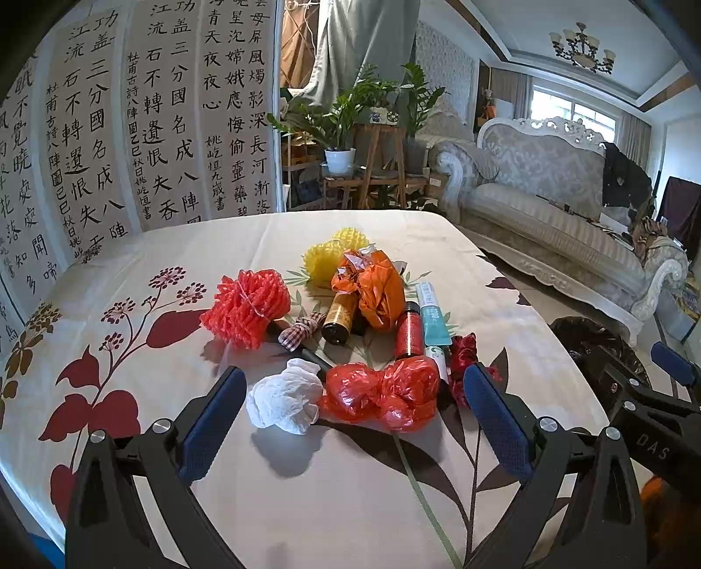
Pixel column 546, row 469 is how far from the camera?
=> Maybe 1.7 in.
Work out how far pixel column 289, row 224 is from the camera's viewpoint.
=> Maybe 17.1 in.
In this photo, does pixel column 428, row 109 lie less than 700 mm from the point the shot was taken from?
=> nope
